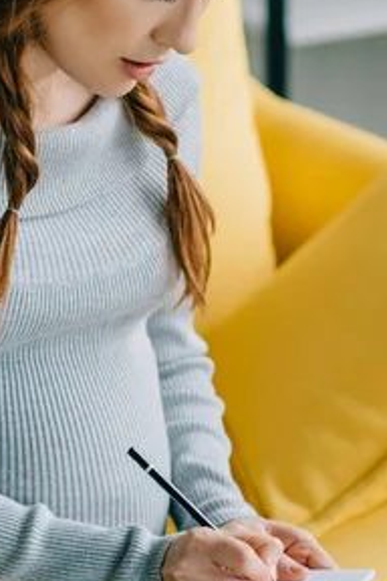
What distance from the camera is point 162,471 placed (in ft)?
5.07

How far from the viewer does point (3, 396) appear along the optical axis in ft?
4.65

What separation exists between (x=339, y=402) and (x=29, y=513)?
22.3 inches

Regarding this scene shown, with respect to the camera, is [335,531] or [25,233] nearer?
[25,233]

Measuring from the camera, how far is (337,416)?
1858 mm

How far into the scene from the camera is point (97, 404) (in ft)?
4.82

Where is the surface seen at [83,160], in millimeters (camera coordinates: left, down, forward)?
(86, -101, 1466)

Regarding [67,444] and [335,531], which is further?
[335,531]

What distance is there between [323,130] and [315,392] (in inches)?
17.5

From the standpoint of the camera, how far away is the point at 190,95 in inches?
63.9

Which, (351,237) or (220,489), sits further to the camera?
(351,237)

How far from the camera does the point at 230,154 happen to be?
2070 millimetres

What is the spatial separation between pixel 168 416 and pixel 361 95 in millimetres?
1961

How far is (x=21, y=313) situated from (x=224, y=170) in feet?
2.26

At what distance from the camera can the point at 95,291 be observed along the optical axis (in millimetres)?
1447

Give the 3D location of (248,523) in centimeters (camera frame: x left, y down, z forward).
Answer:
(-4, 18, 147)

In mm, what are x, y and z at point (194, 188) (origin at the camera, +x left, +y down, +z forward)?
(-1, -83, 1532)

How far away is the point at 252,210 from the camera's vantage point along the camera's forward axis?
2.08 m

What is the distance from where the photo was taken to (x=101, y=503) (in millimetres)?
1472

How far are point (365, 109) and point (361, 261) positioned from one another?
1.63 m

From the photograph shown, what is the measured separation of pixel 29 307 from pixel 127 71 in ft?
0.63
